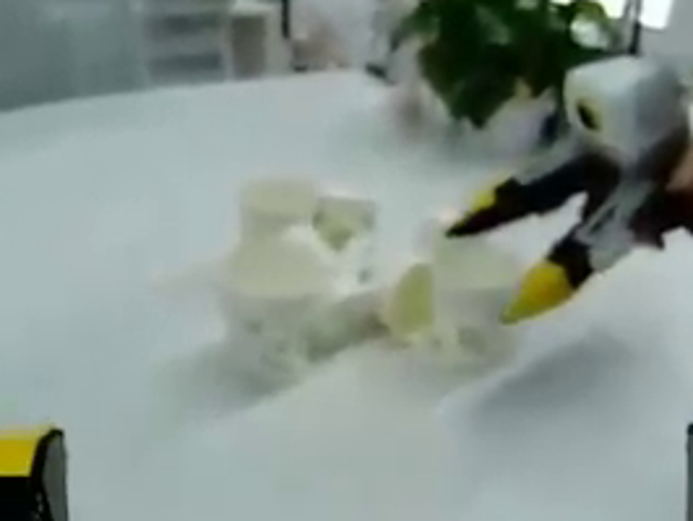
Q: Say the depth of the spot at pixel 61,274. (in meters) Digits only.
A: 0.466
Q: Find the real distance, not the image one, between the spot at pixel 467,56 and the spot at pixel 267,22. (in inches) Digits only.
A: 91.3
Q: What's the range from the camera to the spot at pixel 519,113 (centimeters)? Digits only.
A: 81.9
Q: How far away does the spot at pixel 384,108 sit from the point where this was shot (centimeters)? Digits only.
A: 108.5
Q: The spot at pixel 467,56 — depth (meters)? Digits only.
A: 0.764
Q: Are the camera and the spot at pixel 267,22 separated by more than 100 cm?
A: yes
